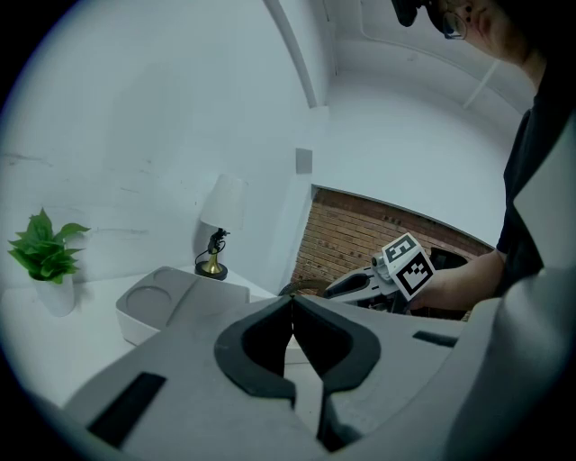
<question>Pick the nearer of the spot at 398,197 and the spot at 335,243.</question>
<answer>spot at 398,197</answer>
<question>Are the camera and the spot at 293,217 separated by more than 92 centimeters?</question>
<answer>yep</answer>
<question>the depth at the spot at 388,188 (cm)? Round it. Leave out the unit.</question>
<answer>99</answer>
